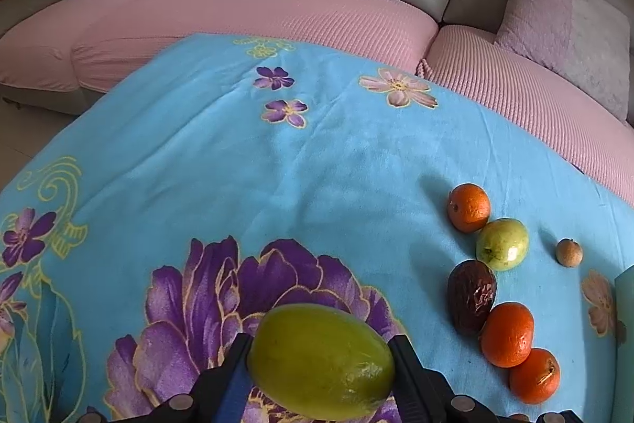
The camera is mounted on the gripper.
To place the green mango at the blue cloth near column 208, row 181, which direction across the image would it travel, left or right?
left
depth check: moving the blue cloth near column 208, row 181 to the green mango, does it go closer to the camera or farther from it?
closer
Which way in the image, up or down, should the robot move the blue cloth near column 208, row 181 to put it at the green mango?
down
